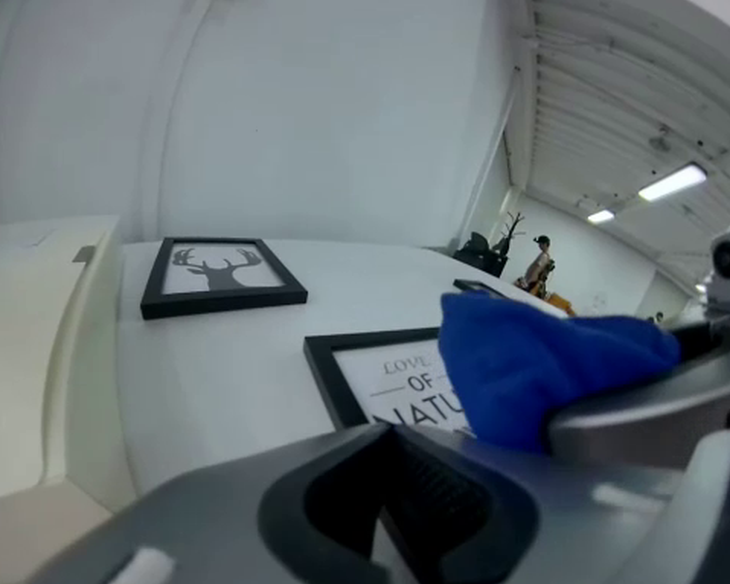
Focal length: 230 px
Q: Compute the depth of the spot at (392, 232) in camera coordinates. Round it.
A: about 0.94 metres
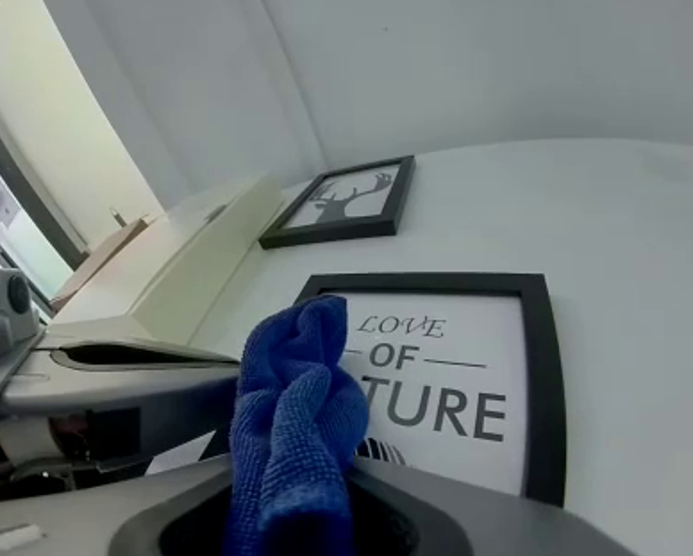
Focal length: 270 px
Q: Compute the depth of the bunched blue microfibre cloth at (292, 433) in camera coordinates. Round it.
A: about 0.07 metres
